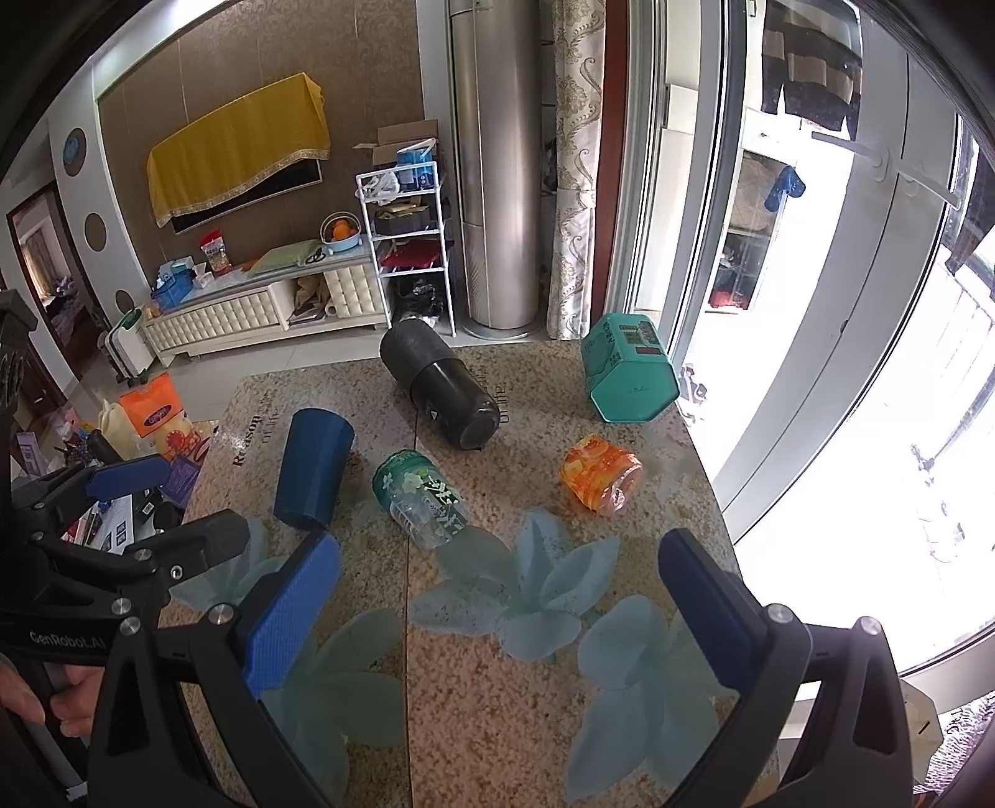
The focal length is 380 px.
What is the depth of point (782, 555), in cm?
62.8
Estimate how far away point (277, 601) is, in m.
0.07
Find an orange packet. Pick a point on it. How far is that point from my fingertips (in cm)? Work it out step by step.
Where the fingertips would meet: pixel (503, 527), depth ≈ 12.9 cm
Orange packet: pixel (602, 472), depth ≈ 33.1 cm
Forward = object depth − fingertip depth = 33.1 − 12.9 = 20.2 cm
Right of the fingertips ≈ 9.0 cm
Down from the fingertips ≈ 0.9 cm
Total distance = √(forward² + right² + down²) = √(20.2² + 9.0² + 0.9²) = 22.1 cm
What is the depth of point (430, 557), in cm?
34.8
